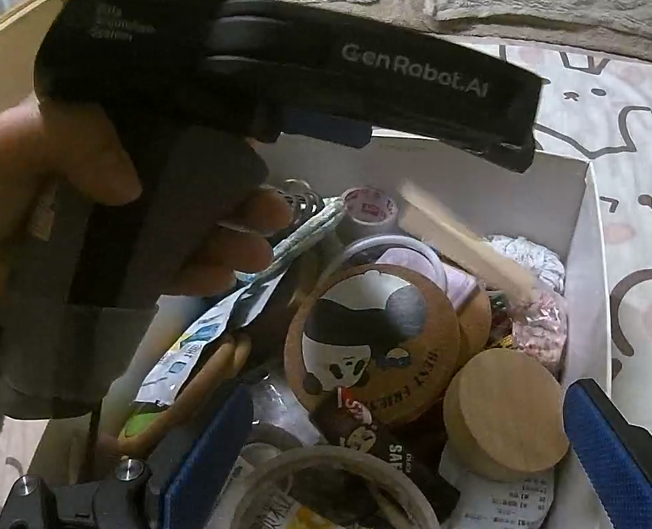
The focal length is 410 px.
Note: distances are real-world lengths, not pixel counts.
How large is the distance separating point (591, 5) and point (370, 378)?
0.758 meters

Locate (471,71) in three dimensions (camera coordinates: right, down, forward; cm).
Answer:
(3.1, -4.4, 8.3)

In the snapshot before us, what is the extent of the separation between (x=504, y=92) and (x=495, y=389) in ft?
0.459

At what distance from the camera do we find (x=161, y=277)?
116 mm

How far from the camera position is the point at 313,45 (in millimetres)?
79

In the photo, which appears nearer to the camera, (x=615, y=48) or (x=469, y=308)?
(x=469, y=308)

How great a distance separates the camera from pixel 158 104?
8.1cm

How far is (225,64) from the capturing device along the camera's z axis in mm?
79

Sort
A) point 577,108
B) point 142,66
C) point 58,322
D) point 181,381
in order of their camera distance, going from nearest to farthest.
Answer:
point 142,66 → point 58,322 → point 181,381 → point 577,108

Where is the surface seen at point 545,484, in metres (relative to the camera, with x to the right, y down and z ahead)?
(0.101, 0.108, 0.159)

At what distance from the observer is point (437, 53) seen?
0.081 m

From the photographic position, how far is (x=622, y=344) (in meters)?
0.246

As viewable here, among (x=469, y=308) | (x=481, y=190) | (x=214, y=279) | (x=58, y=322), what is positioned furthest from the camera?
(x=481, y=190)

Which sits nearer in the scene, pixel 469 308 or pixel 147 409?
pixel 147 409

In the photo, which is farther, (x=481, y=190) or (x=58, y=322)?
(x=481, y=190)

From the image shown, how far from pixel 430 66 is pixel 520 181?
0.669 feet

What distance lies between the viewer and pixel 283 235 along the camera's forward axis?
266 millimetres

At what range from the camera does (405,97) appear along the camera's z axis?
87mm

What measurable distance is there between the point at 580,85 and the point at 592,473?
0.589 metres

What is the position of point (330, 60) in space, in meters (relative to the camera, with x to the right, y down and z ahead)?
(-0.001, -0.043, 0.081)

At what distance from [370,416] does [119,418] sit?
154mm

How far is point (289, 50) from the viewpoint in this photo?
0.079 m

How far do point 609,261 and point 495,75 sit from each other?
11.62 inches
